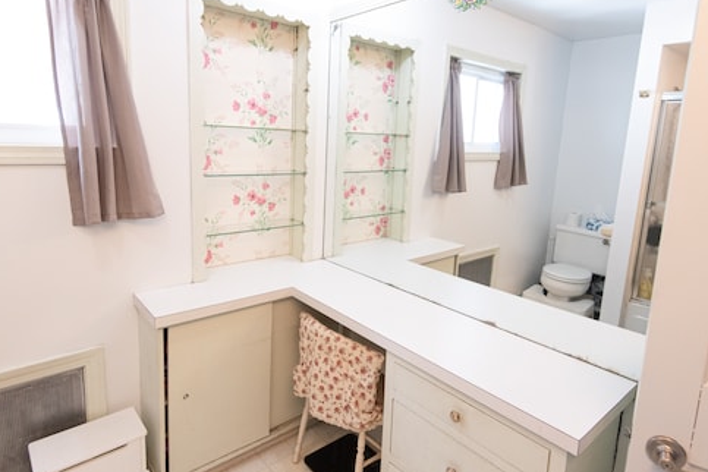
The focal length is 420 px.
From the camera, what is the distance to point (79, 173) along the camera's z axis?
145 cm

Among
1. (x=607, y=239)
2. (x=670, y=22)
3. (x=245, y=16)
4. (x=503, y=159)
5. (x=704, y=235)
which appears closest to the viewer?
(x=704, y=235)

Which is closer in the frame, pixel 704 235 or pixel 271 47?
pixel 704 235

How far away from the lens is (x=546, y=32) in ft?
4.71

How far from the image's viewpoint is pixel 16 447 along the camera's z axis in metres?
1.57

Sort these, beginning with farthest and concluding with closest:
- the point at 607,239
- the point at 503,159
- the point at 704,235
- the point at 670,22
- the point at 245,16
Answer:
the point at 245,16
the point at 503,159
the point at 607,239
the point at 670,22
the point at 704,235

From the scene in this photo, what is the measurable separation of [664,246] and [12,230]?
189cm

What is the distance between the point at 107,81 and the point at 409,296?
1.47 metres

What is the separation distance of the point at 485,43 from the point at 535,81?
0.26 m

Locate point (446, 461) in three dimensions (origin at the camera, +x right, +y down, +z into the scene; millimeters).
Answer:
(279, 684, 1345)

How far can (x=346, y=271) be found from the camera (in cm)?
217

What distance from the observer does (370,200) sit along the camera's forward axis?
2.27m

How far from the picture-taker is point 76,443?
5.07 feet

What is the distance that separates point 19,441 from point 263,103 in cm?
171

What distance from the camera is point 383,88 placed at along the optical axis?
2117mm

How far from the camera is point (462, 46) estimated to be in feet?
5.37

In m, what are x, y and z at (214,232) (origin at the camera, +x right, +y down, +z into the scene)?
(-0.68, -0.02, 2.02)

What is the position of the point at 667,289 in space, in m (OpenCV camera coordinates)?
(0.58, 0.10, 0.82)

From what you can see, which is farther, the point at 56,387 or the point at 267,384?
the point at 267,384

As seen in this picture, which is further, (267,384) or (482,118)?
(267,384)

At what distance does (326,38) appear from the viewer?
210 cm

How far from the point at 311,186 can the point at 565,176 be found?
1208mm

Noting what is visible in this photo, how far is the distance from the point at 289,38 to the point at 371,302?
1.38 meters
